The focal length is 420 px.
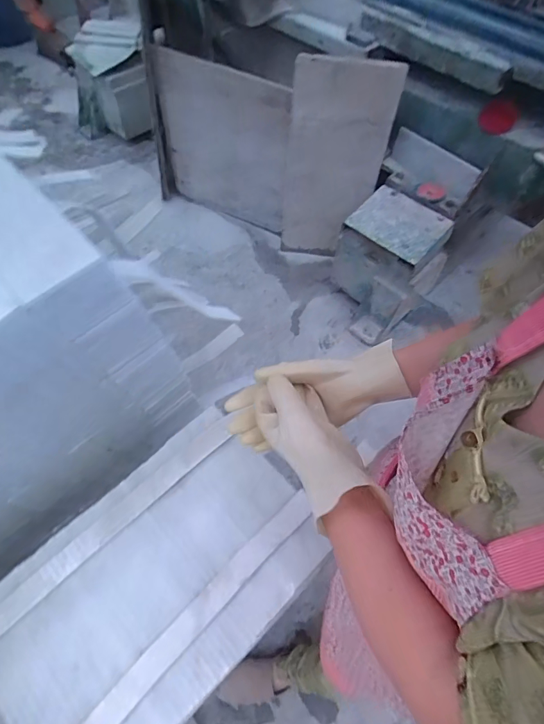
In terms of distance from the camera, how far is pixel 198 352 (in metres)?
0.940

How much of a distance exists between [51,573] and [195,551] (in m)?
0.207

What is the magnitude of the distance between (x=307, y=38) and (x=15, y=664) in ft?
5.078

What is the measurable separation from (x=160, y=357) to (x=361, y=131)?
106.1cm

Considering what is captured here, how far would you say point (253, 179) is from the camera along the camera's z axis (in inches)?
66.52

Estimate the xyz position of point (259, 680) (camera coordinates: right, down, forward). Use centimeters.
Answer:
(-2.9, 74.3, 98.0)

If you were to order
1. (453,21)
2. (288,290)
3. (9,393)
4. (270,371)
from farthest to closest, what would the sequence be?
(288,290)
(453,21)
(9,393)
(270,371)

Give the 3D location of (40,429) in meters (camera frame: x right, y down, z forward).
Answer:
(-0.343, 0.100, 0.625)

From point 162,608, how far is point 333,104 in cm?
136.2

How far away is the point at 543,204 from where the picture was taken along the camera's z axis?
3.877ft

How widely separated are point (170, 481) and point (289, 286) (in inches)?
44.10

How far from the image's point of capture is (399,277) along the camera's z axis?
1.350 m

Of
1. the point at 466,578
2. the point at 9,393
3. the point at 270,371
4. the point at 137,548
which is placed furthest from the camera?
the point at 137,548

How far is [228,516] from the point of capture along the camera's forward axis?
0.655 meters

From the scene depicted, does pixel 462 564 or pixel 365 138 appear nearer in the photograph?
pixel 462 564

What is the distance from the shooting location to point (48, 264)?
1.612 ft

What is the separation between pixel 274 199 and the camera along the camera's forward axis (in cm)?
171.7

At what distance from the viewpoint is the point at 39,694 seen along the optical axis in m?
0.543

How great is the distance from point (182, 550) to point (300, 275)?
4.128 ft

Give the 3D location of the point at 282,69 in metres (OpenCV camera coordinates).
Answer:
(0.030, -0.838, 1.205)

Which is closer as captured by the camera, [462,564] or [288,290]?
[462,564]

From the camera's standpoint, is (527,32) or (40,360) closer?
(40,360)

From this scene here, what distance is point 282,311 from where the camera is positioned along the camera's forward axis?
5.213 feet
